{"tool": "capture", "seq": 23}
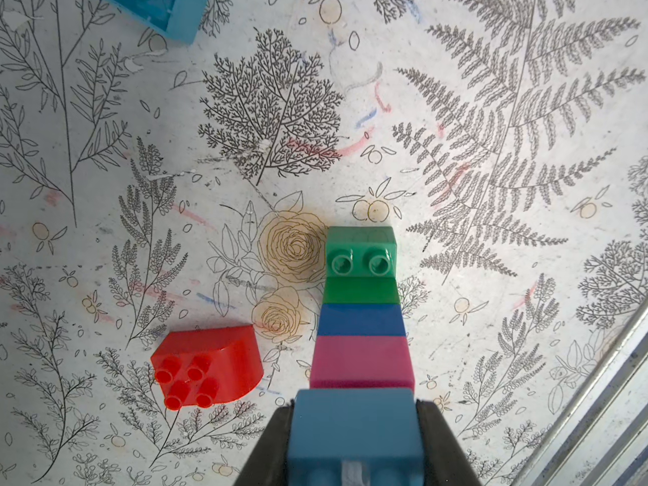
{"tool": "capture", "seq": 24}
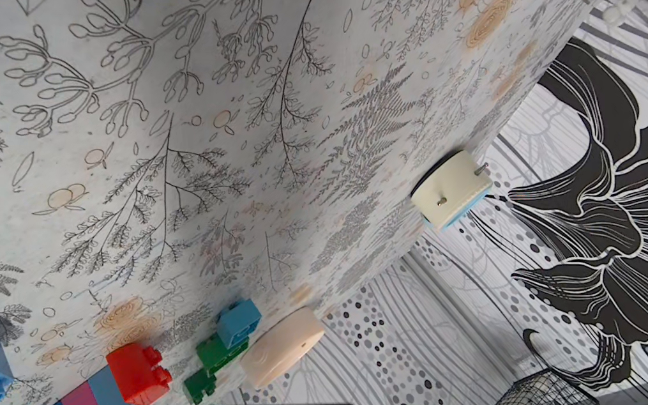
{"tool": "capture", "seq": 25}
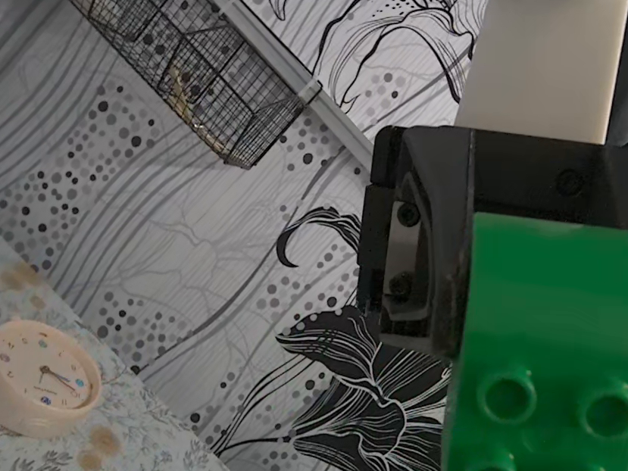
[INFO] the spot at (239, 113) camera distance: 31.6 inches.
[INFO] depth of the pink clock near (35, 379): 23.0 inches.
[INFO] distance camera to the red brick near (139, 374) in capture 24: 11.1 inches.
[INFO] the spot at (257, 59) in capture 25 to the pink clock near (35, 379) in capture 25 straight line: 19.7 inches.
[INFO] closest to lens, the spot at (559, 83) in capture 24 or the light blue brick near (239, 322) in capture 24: The light blue brick near (239, 322) in capture 24.
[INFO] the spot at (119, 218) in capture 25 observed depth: 33.2 inches.
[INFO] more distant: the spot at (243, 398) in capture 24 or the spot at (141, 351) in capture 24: The spot at (243, 398) in capture 24.
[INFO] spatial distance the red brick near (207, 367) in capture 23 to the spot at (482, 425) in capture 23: 6.5 inches.
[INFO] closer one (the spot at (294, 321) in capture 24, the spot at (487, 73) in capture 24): The spot at (487, 73) in capture 24.
